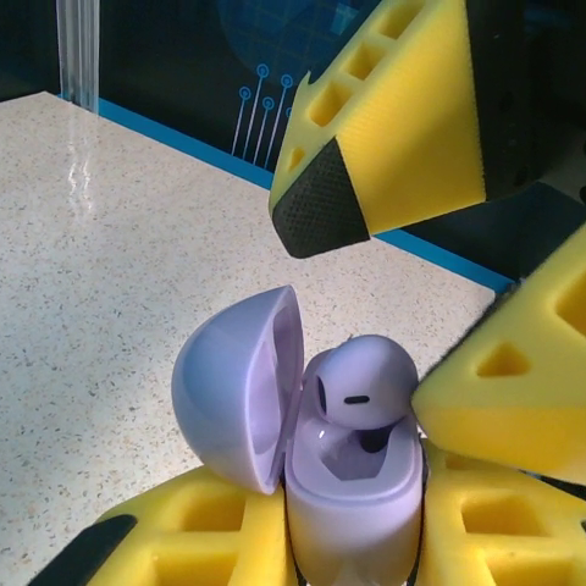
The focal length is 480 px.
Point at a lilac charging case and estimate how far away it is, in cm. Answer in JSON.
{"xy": [350, 501], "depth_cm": 6.1}
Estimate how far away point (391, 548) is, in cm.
6.4
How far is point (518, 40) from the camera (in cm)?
10.8
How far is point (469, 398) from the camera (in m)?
0.061
